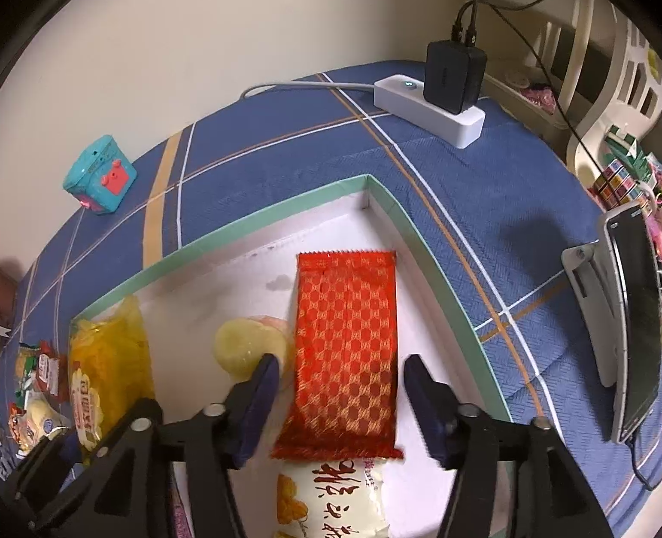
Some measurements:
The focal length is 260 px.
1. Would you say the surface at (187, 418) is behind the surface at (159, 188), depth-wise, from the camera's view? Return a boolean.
False
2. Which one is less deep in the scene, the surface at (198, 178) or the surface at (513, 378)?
surface at (513, 378)
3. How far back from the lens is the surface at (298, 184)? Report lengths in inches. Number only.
8.0
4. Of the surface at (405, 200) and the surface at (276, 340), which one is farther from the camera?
surface at (405, 200)
